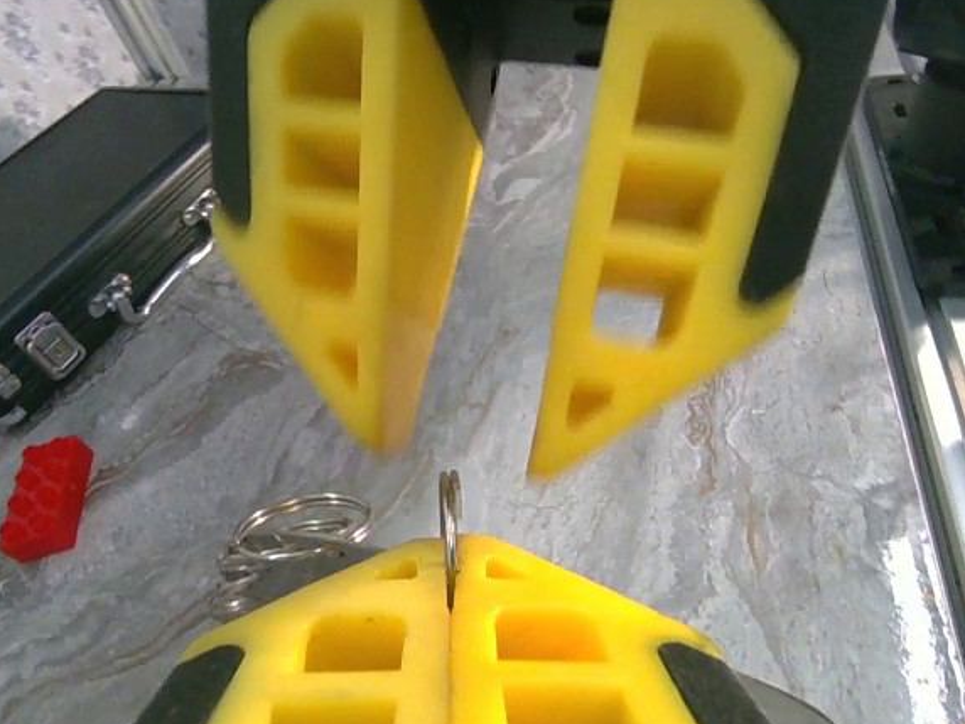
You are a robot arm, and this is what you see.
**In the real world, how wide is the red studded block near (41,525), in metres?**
0.038 m

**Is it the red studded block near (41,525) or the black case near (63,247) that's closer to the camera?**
the red studded block

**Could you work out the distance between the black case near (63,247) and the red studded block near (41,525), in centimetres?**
18.2 cm

